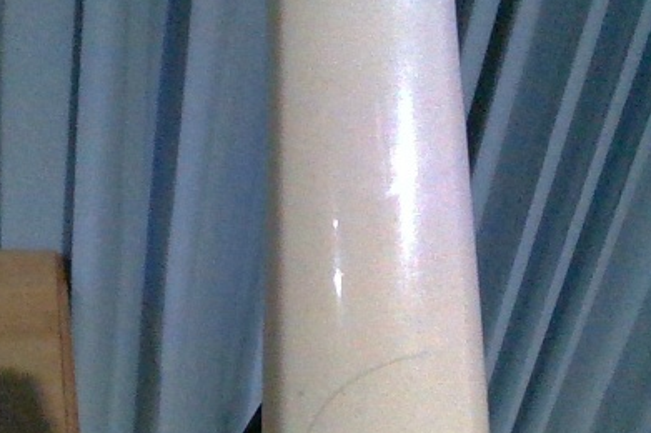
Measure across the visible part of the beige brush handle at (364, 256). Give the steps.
Actual size ≈ 2.3 cm
Opposite edges: (268, 262), (472, 251)
Apparent size = sqrt((472 - 268)^2 + (262 - 251)^2) = 204 px
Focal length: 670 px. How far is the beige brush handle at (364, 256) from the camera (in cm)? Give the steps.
Depth = focal length * actual size / apparent size = 670 * 2.3 / 204 = 7.6 cm
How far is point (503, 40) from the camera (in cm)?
82.4
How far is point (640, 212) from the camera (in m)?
1.04
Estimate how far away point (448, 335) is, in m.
0.07
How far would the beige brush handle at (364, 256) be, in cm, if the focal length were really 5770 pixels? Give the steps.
Depth = focal length * actual size / apparent size = 5770 * 2.3 / 204 = 65.1 cm
